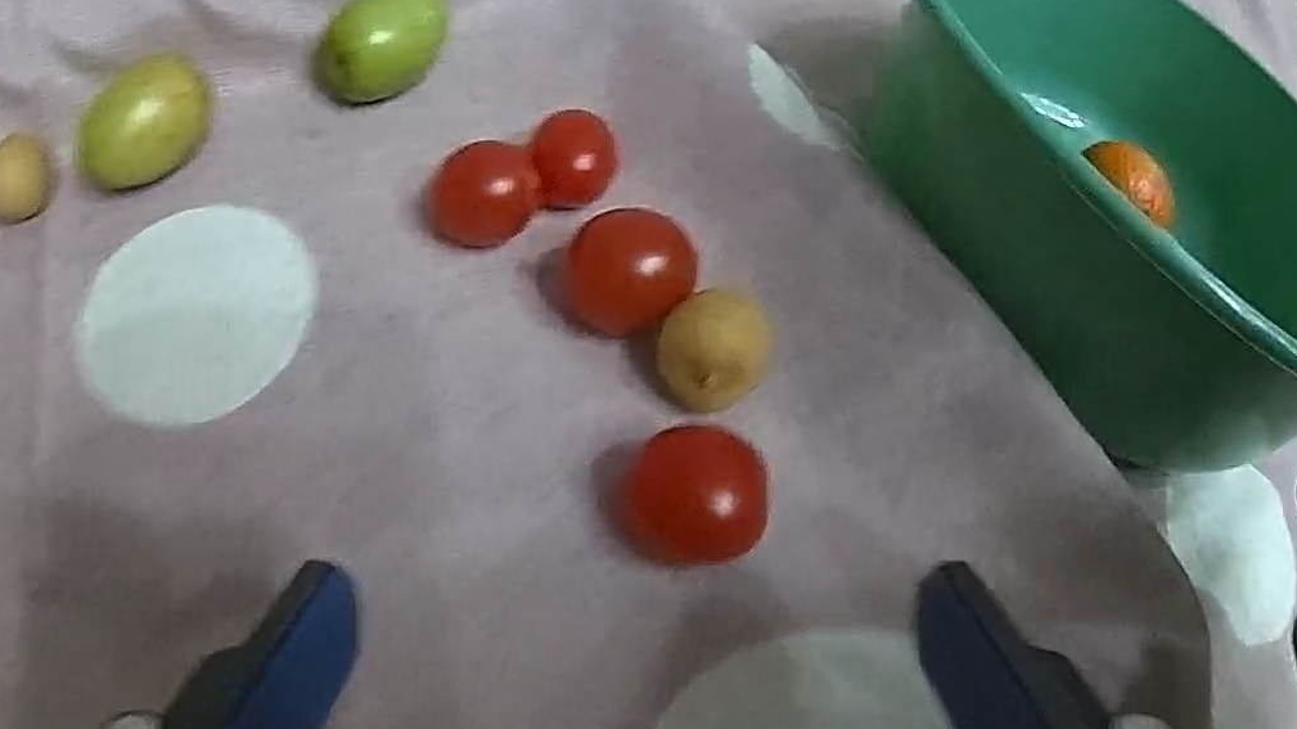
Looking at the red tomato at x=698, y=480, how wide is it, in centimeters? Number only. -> 2.9
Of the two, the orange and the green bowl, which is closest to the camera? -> green bowl
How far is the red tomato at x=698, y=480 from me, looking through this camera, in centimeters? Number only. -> 15.0
